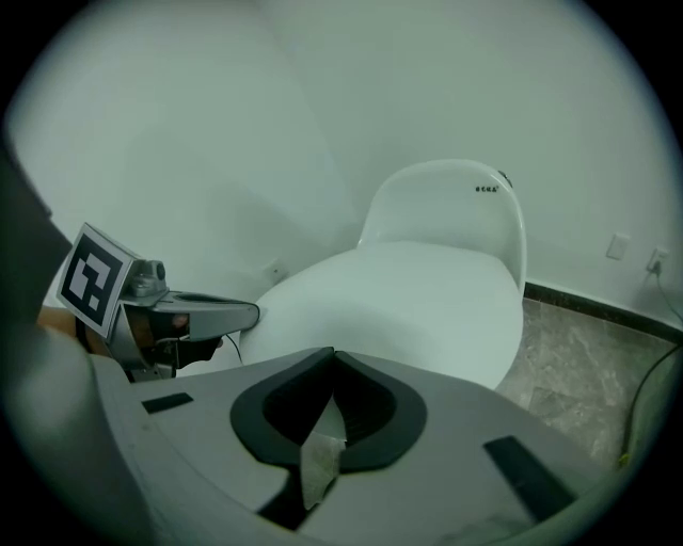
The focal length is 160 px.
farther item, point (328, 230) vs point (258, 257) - point (328, 230)
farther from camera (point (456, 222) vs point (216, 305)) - point (456, 222)
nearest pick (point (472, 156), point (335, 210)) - point (472, 156)
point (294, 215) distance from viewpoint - 0.681 metres
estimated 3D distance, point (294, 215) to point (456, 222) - 0.616 metres
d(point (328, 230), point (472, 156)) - 0.680 metres
